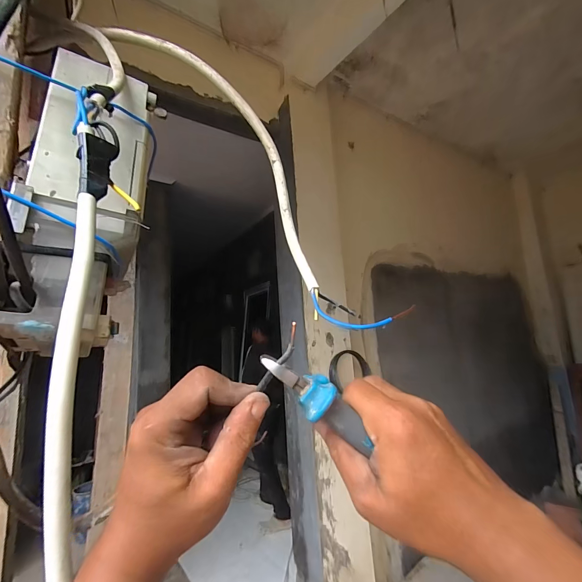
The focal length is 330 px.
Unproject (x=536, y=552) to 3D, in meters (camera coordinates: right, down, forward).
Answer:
(0.128, 0.136, 0.172)

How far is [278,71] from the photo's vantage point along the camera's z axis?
223.1 cm

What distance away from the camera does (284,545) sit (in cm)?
216.6

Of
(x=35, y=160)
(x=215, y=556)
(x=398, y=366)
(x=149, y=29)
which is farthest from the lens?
(x=398, y=366)

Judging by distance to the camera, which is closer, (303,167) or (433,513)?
(433,513)

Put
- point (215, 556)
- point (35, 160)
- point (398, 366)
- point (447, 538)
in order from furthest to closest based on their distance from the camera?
1. point (398, 366)
2. point (215, 556)
3. point (35, 160)
4. point (447, 538)

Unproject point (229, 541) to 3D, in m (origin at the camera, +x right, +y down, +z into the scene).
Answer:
(-0.424, 1.720, 2.264)

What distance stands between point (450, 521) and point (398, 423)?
54 mm

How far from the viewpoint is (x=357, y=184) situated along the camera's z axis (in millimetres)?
2663

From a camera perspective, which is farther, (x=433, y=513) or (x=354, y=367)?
(x=354, y=367)

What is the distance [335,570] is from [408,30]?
123.76 inches

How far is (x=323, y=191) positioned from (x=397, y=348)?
1.481 metres

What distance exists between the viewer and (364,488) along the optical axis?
202 millimetres

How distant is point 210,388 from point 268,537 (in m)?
2.646

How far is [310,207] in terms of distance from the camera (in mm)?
2055

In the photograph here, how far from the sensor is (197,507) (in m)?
0.189

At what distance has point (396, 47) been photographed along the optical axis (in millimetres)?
2167

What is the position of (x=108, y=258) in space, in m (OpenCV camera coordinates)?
(-0.131, -0.023, 0.237)

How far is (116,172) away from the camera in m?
0.255

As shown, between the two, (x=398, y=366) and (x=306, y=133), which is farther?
(x=398, y=366)

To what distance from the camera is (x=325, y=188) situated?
2095 millimetres

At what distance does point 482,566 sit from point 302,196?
2.022 metres

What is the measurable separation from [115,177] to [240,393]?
0.189 meters
